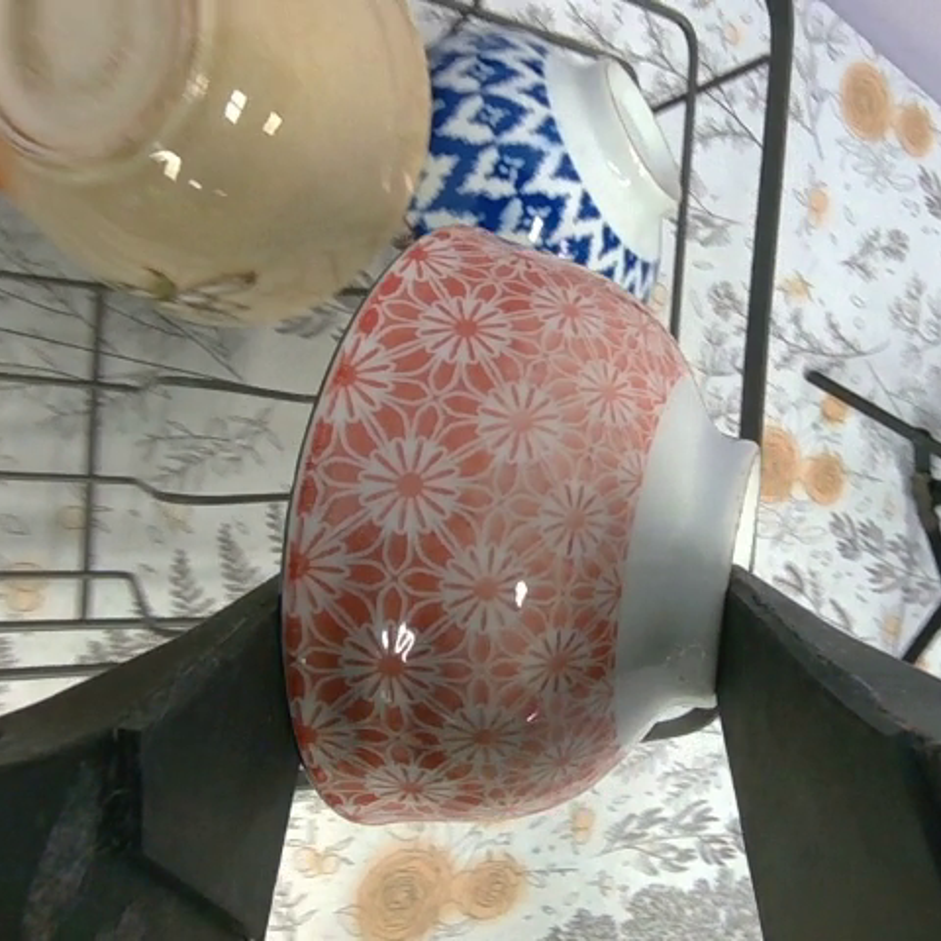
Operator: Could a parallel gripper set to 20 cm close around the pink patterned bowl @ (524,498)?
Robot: yes
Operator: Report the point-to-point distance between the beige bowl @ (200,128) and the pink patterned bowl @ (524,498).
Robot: approx. 12.0 cm
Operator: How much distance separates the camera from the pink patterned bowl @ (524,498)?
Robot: approx. 11.9 cm
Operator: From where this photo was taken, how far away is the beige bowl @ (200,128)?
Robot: approx. 18.0 cm
